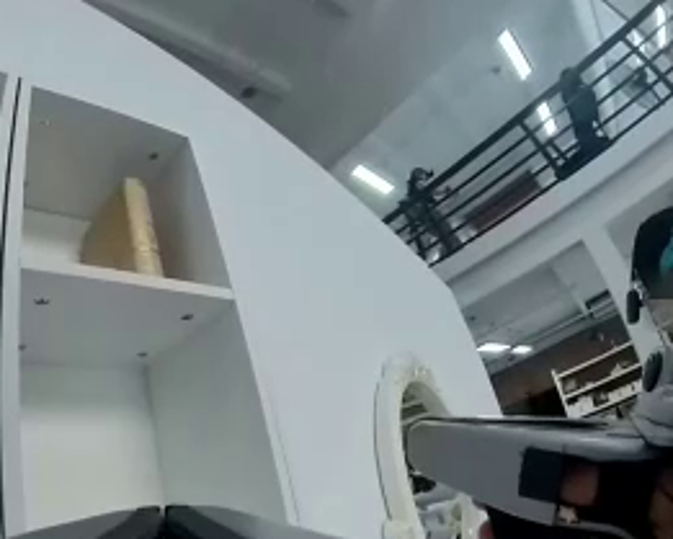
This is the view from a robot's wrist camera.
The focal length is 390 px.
What's the camera's distance to the book seen at x=127, y=228?
(1) 82.9 cm
(2) 29.1 cm
(3) 17.2 cm
(4) 49.1 cm
Answer:
(4)
At what distance from the camera does the surface at x=297, y=424 appear?
(1) 39.9 cm
(2) 79.3 cm
(3) 157.6 cm
Answer:
(2)
closer one? the surface at x=349, y=122 / the surface at x=58, y=192
(1) the surface at x=58, y=192
(2) the surface at x=349, y=122
Answer:
(1)
Find the distance between the surface at x=235, y=408 and the camera.
(1) 43.0 cm
(2) 207.0 cm
(3) 94.3 cm
Answer:
(1)
Please report the distance between the lens and the surface at x=91, y=509.
(1) 205.2 cm
(2) 116.1 cm
(3) 65.7 cm
(4) 37.2 cm
Answer:
(4)
the depth at the surface at x=246, y=76?
(1) 215.8 cm
(2) 474.2 cm
Answer:
(2)
how far is the book seen at x=127, y=228 from the surface at x=91, y=509 in real life
(1) 39.9 cm
(2) 9.7 cm
(3) 19.7 cm
(4) 80.8 cm
Answer:
(1)
